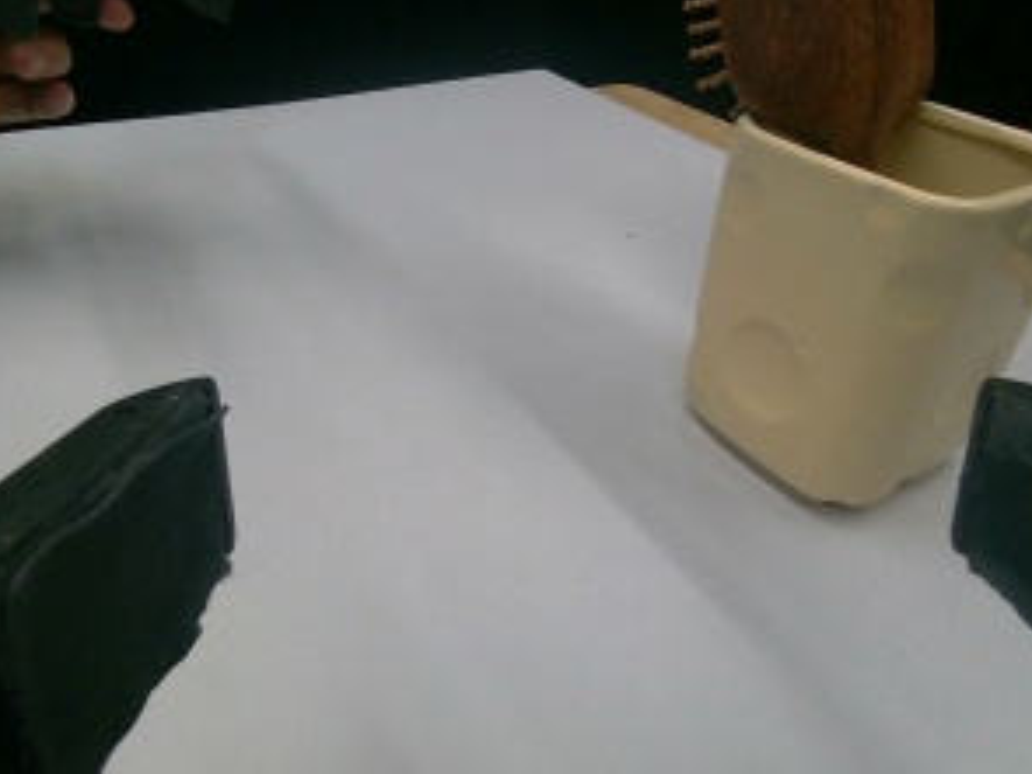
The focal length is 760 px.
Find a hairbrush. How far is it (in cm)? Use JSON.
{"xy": [809, 8], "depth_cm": 20.9}
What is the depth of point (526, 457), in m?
0.263
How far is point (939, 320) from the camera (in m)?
0.199
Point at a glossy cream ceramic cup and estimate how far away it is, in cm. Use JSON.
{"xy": [876, 271], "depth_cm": 19.7}
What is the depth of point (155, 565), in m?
0.071
